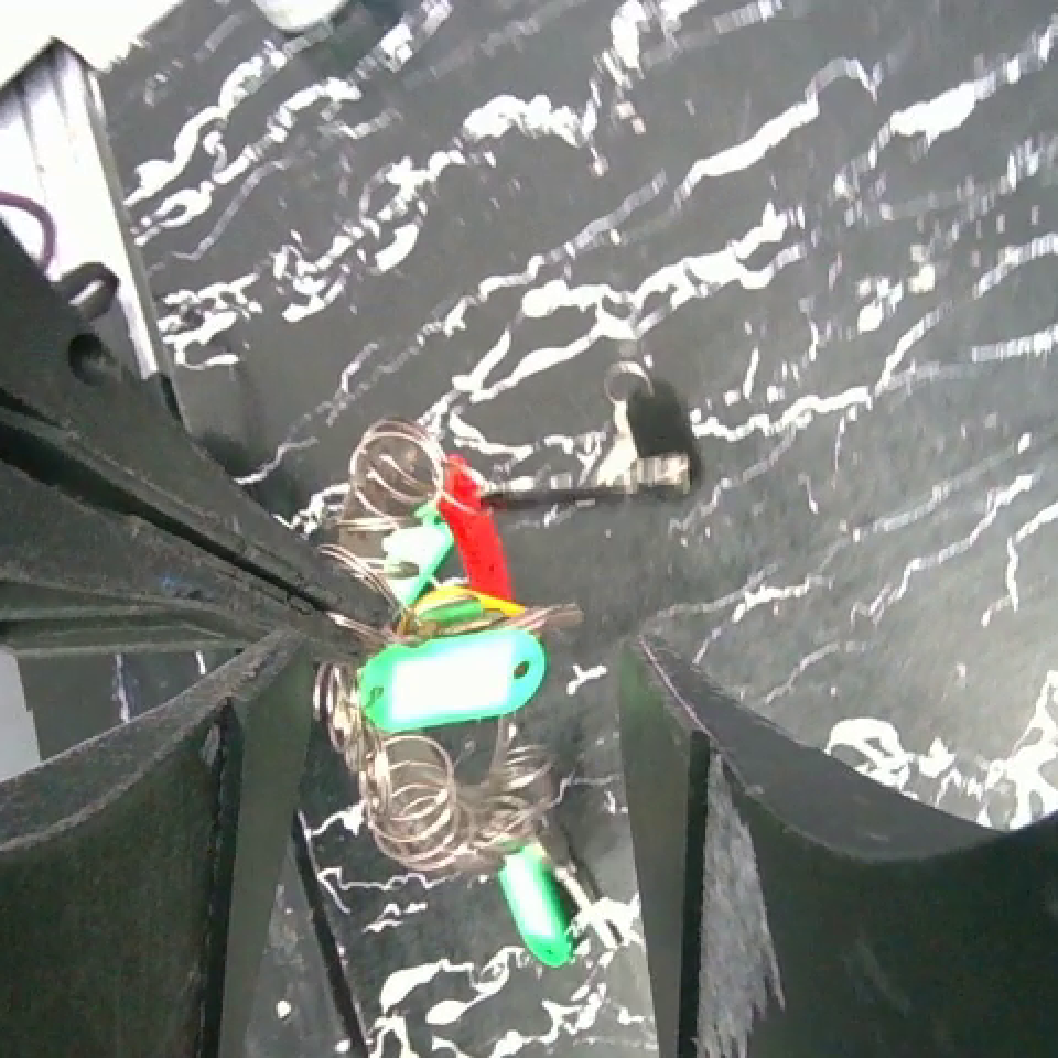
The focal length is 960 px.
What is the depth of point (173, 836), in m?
0.085
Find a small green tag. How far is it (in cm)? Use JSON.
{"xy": [530, 887], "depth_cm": 31.6}
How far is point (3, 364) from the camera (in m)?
0.141
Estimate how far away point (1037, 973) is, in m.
0.040
